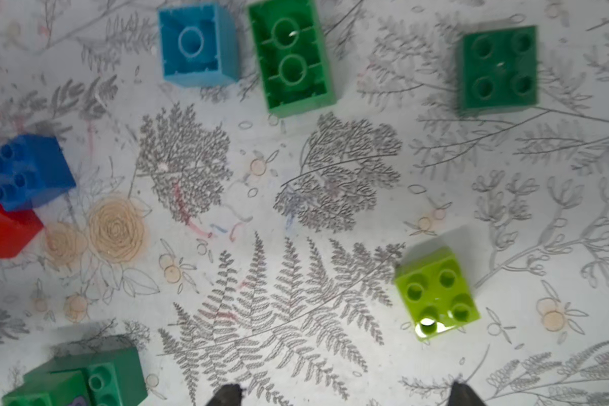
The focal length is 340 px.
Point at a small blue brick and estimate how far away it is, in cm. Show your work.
Location: (198, 32)
Edge pixels: (161, 48), (237, 42)
Size in the image = √((237 - 161)² + (48 - 42)²) = 76 px
Physical size ≈ 3.7 cm
Depth = focal length × physical size / size in the image = 340 × 3.7 / 76 = 16.6 cm
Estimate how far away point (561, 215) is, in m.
0.170
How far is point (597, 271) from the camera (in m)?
0.170
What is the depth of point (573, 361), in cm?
17.6
